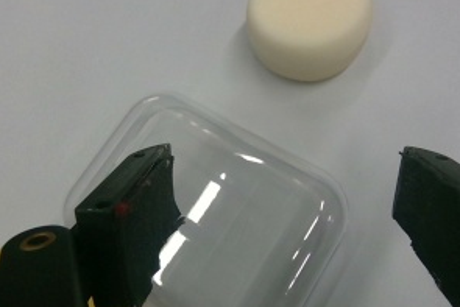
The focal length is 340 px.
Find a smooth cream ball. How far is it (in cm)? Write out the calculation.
Location: (311, 5)
Opposite edges: (247, 25), (370, 25)
Size in the image = 370 − 247 = 123 px
True size ≈ 6.3 cm
Distance from the camera = focal length × true size / size in the image = 340 × 6.3 / 123 = 17.4 cm
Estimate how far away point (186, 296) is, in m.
0.170
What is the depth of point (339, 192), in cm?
17.3
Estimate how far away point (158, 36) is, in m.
0.232
